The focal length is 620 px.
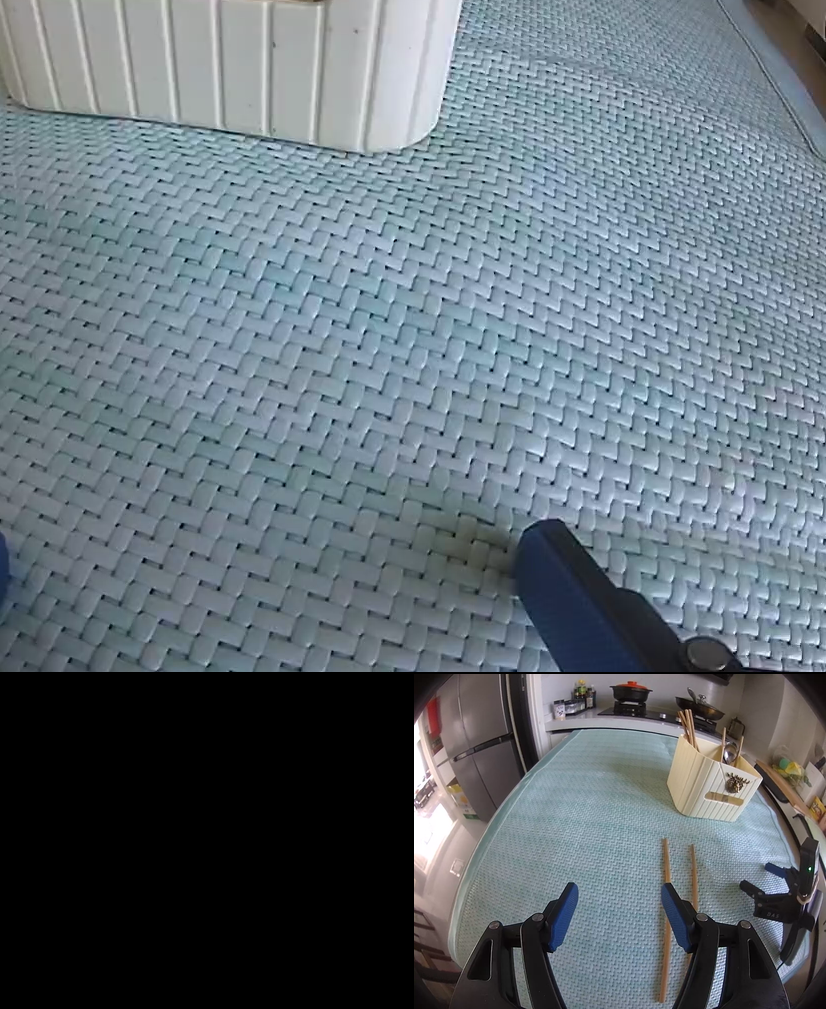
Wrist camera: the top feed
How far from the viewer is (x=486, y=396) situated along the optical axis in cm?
14.2

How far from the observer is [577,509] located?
12.9 cm

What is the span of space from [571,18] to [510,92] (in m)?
0.119

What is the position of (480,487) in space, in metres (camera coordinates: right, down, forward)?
(0.015, 0.031, 0.128)

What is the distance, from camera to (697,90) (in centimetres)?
28.5

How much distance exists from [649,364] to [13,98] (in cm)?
22.3

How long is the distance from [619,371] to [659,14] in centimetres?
32.3

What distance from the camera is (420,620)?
0.108 meters

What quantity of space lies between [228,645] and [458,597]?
0.146ft

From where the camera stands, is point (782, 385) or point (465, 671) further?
point (782, 385)

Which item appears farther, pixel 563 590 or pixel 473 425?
pixel 473 425

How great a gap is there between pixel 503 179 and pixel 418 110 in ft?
0.113

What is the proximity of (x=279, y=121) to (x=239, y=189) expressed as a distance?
0.097ft

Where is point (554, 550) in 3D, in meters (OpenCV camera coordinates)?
(0.027, 0.037, 0.103)

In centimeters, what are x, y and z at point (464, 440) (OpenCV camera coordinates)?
(1.2, 2.2, 13.4)

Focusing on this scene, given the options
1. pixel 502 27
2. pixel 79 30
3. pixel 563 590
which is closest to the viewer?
pixel 563 590

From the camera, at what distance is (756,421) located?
15.6cm

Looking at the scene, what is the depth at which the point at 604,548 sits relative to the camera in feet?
0.407

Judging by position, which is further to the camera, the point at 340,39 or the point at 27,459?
the point at 340,39

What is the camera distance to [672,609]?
0.117 m

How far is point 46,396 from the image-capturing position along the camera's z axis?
117mm

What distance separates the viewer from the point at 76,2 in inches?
5.61

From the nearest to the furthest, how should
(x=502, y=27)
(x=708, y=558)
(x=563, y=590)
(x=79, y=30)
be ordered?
(x=563, y=590) → (x=708, y=558) → (x=79, y=30) → (x=502, y=27)
